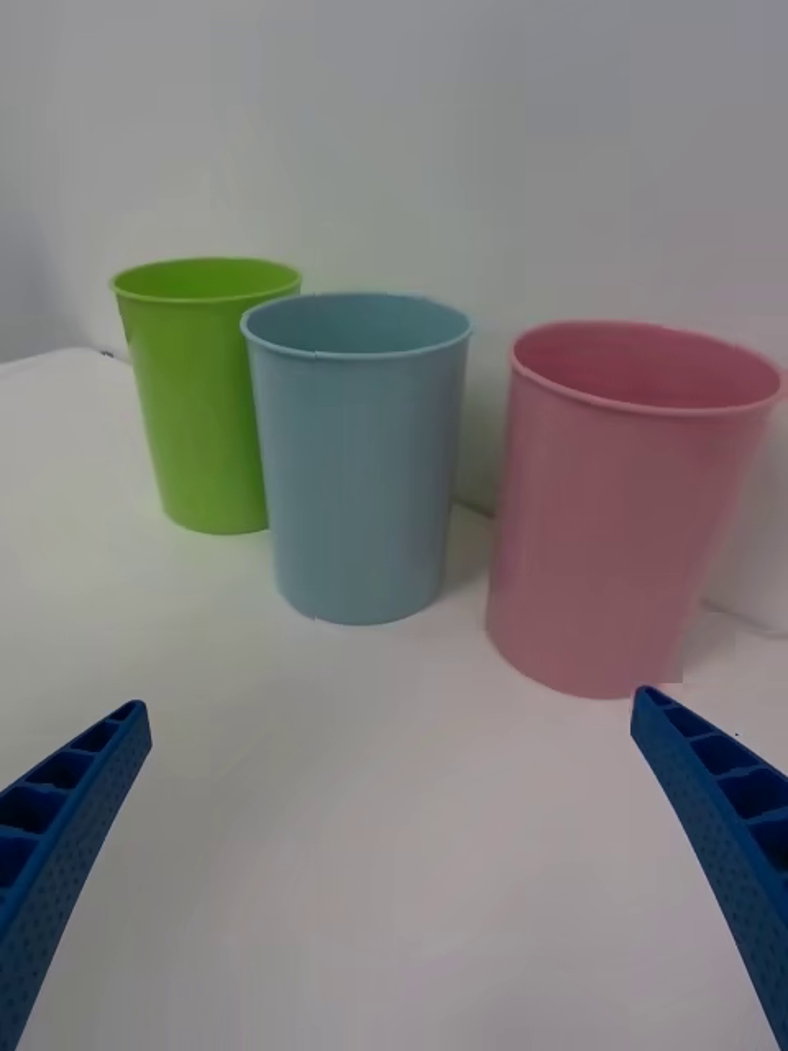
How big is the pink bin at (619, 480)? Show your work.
True span ≈ 26.4 cm
Opposite edges: (615, 697), (651, 326)
Span in the image = √((651 - 615)² + (697 - 326)²) = 373 px
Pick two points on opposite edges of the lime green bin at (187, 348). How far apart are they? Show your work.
True span ≈ 26.3 cm
Opposite edges: (206, 258), (206, 531)
Span in the image = 531 - 258 = 273 px
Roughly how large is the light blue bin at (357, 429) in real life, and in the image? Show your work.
True span ≈ 26.3 cm
Opposite edges: (355, 294), (355, 623)
Span in the image = 623 - 294 = 329 px
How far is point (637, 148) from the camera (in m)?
0.437
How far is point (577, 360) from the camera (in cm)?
47.2
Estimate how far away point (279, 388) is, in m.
0.421
